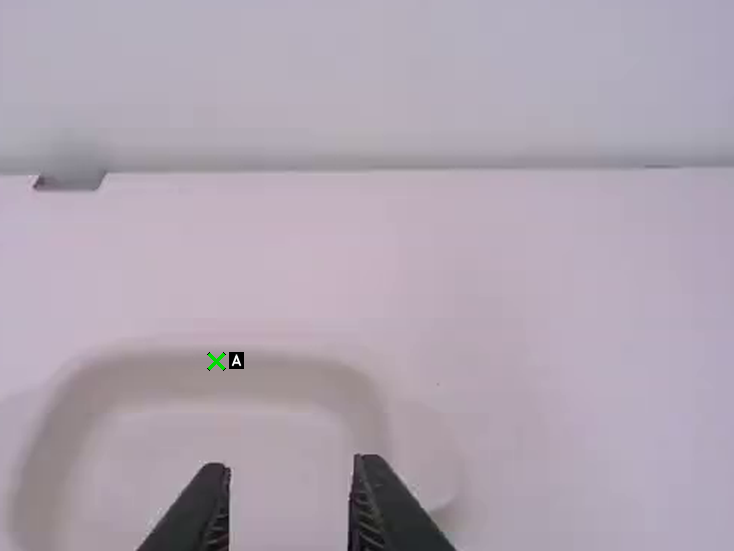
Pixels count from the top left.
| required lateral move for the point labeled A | left |
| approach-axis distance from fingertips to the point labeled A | 22 cm |
